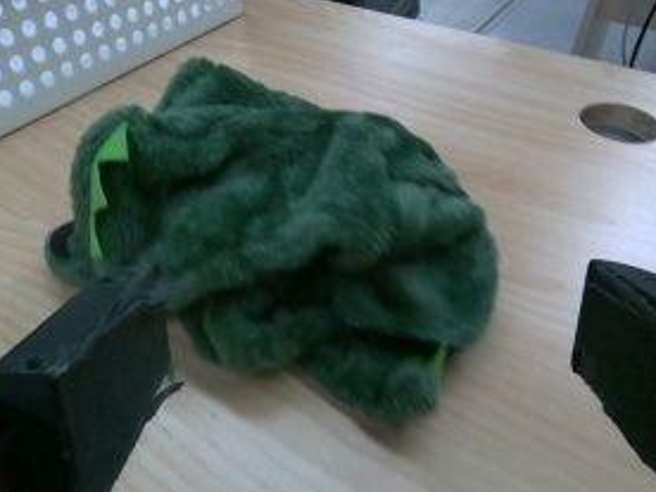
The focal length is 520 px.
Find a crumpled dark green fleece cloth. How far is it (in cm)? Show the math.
Position in the image: (288, 246)
Edge pixels: (75, 163), (494, 305)
Size in pixels = sqrt((494 - 75)^2 + (305 - 163)^2) = 442 px
Real size ≈ 16.6 cm
Distance from the camera = focal length * real size / size in pixels = 520 * 16.6 / 442 = 19.5 cm
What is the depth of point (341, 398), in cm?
19.0
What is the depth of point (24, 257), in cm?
24.5
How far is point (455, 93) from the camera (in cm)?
35.5
